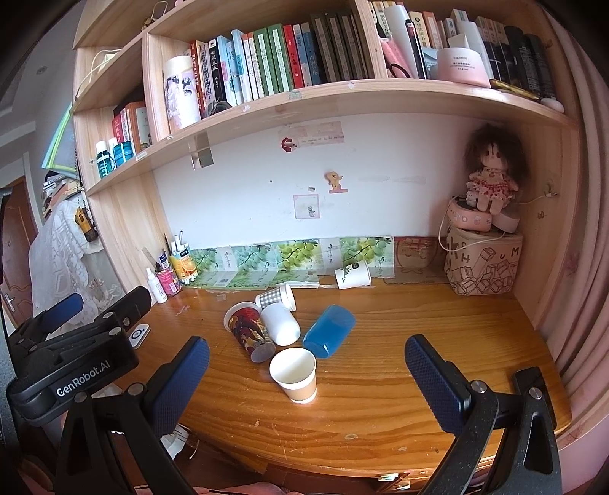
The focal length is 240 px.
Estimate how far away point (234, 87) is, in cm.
36.2
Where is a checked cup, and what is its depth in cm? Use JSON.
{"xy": [274, 297], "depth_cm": 54.6}
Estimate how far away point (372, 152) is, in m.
0.53
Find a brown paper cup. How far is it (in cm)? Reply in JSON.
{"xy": [294, 374], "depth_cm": 36.0}
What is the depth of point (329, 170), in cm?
57.6
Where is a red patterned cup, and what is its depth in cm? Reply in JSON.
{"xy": [249, 330], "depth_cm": 44.5}
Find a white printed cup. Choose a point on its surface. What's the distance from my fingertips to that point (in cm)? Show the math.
Where the fingertips would meet: pixel (310, 333), depth ≈ 12.9 cm
White printed cup: pixel (353, 274), depth ≈ 59.1 cm
Ahead = object depth − fingertip depth = 59.1 − 12.9 = 46.2 cm
Right of the fingertips ≈ 11.3 cm
Down from the fingertips ≈ -2.1 cm
Straight-line distance = √(ahead² + right² + down²) = √(46.2² + 11.3² + (-2.1)²) = 47.6 cm
